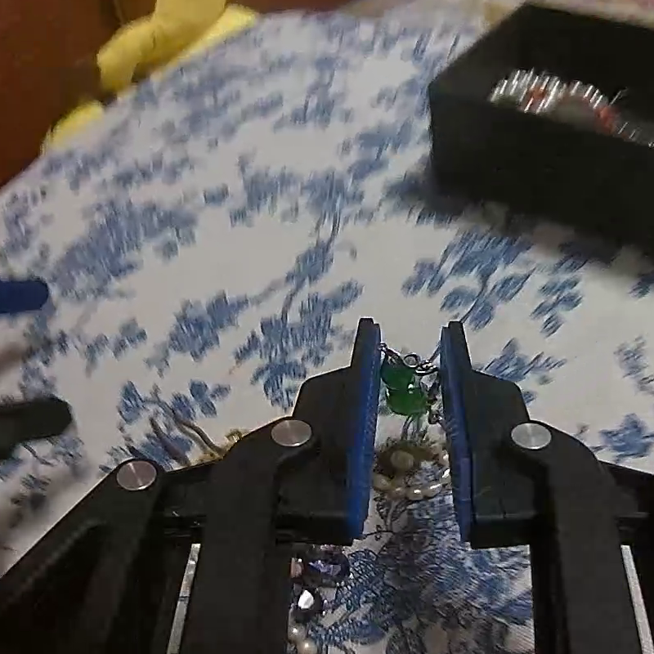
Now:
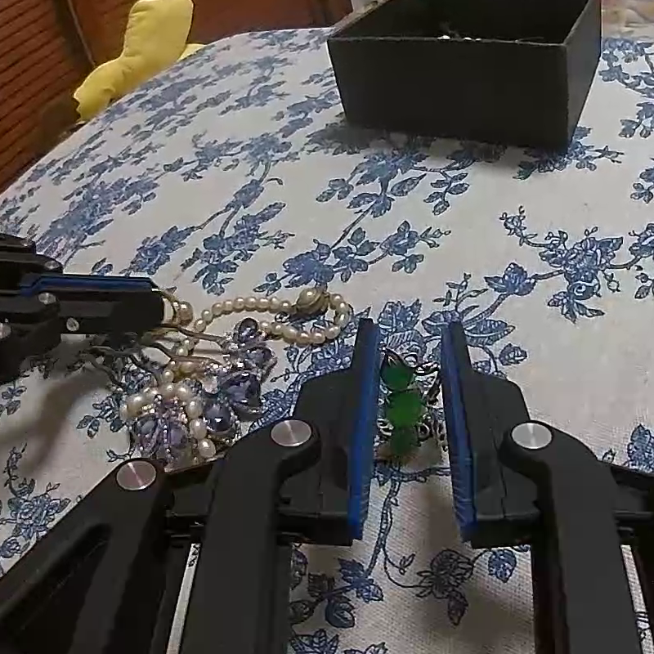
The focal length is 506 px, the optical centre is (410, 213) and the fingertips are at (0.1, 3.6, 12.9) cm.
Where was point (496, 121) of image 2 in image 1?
[617, 219]
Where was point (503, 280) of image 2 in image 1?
[618, 437]
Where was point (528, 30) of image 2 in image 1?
[648, 102]
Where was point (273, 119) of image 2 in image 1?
[338, 151]
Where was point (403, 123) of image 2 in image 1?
[504, 197]
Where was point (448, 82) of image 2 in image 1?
[572, 169]
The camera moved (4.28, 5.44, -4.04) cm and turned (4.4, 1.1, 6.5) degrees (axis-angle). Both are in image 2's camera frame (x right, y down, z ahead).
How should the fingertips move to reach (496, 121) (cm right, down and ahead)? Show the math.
Match in image 1: (617, 219)
Lens distortion: small
Without the rotation = (617, 219) rotated by (-4.4, -1.1, -6.5) degrees = (608, 235)
Disparity in y = 235 − 121 = 114 px
Pixels from centre = 235 − 213 = 22 px
Depth = (focal length × move down − pixels from centre × move ahead) / disparity = (506 × 5.44 − 22 × (-4.04)) / 114 = (2752.64 − (-88.88)) / 114 = 2841.52 / 114 = 24.9 cm
Right of the camera = (x − centre x) × depth / focal length = (496 − 410) × 24.9 / 506 = 4.2 cm
Down from the camera = (y − centre y) × depth / focal length = (121 − 213) × 24.9 / 506 = -4.5 cm
From the fingertips = (right, down, depth) − fingertips = (4.2, -4.5, 24.9) − (0.1, 3.6, 12.9) = (4.1, -8.1, 12.0) cm
Is that point where the fingertips would close? no
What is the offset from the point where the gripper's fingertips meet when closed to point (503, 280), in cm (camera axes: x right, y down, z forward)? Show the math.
Match in image 1: (618, 437)
Lens distortion: too large to triangulate
Depth by eye ≈ 18.5 cm
Right of the camera = (x − centre x) × depth / focal length = (503 − 410) × 18.5 / 506 = 3.4 cm
Down from the camera = (y − centre y) × depth / focal length = (280 − 213) × 18.5 / 506 = 2.4 cm
From the fingertips = (right, down, depth) − fingertips = (3.4, 2.4, 18.5) − (0.1, 3.6, 12.9) = (3.3, -1.2, 5.6) cm
Is that point where the fingertips would close? no
